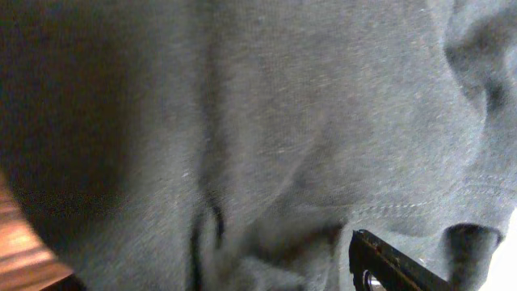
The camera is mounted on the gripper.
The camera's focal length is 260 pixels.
horizontal and vertical gripper correction for the black garment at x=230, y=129 (cm) = 1.1 left; 3.2 up
gripper advance to level with the black garment (cm) = 2.7
